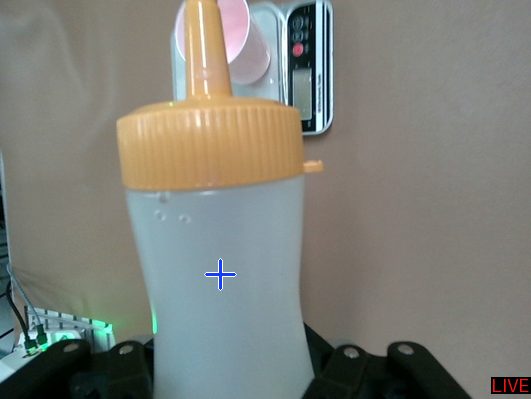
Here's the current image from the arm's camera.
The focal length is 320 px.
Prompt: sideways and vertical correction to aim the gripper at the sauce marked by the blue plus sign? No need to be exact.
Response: 0 centimetres to the left, then 5 centimetres up

